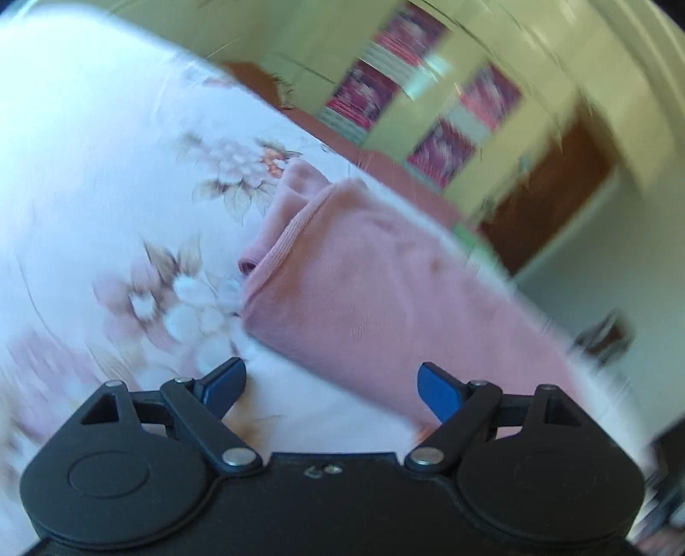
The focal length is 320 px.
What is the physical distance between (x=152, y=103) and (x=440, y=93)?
2.346m

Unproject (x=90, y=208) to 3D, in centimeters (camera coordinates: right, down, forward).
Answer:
(-13.1, -4.5, 13.1)

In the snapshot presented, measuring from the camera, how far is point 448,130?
210.5cm

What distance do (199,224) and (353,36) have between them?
2.384 metres

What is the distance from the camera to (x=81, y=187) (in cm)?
13.2

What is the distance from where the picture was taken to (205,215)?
19.5 centimetres

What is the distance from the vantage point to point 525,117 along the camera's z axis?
1896mm

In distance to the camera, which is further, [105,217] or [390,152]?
[390,152]

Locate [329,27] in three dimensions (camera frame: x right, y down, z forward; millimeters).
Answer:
(-35, -1902, 1708)

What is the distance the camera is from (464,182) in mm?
2346

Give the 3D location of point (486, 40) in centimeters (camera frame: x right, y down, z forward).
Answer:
(111.1, -183.9, 157.9)

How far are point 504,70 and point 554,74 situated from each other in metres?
0.459

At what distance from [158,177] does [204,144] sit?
0.081 metres

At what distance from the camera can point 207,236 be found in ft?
0.610

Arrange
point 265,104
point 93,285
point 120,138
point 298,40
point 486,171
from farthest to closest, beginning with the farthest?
point 486,171, point 298,40, point 265,104, point 120,138, point 93,285

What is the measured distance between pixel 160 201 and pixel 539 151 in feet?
10.796

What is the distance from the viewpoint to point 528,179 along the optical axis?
2.580 meters

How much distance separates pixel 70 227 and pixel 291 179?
205mm

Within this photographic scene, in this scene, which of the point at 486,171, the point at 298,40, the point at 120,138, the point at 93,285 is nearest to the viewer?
the point at 93,285

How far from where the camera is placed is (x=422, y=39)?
1689 mm

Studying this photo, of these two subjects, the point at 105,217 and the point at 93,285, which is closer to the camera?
the point at 93,285

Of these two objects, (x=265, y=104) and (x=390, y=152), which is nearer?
(x=265, y=104)

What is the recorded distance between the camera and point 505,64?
1.669m
